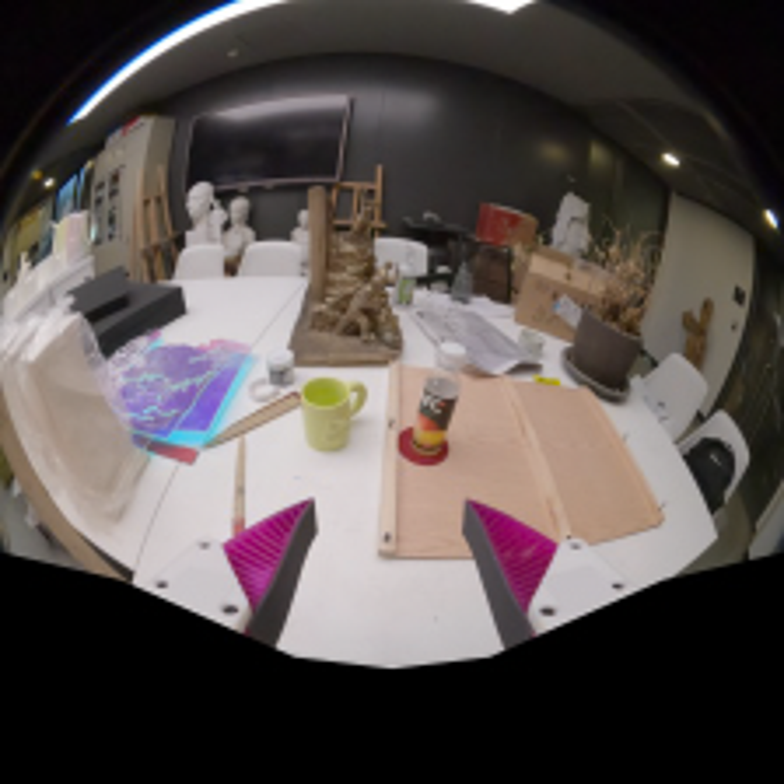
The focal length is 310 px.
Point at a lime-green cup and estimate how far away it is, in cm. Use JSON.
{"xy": [330, 421], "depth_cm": 44.5}
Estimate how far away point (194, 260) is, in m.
1.502
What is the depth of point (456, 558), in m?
0.354
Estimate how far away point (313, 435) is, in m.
0.464
